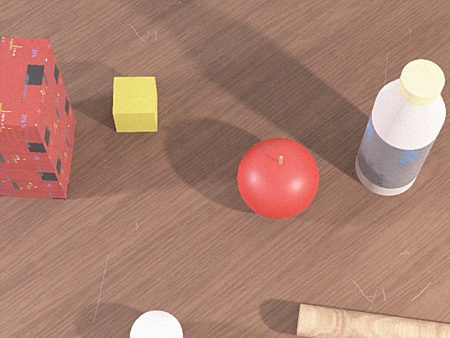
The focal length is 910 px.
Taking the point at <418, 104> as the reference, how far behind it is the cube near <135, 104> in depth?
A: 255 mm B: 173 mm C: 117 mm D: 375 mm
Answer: C: 117 mm
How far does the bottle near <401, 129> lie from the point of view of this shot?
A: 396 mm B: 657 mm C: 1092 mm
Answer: B: 657 mm
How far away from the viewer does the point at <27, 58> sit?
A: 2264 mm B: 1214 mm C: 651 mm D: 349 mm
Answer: C: 651 mm
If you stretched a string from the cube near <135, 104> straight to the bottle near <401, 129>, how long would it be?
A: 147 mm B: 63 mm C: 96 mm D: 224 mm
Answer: D: 224 mm
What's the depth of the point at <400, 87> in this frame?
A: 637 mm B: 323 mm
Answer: A: 637 mm
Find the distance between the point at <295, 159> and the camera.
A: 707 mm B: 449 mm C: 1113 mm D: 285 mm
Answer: A: 707 mm
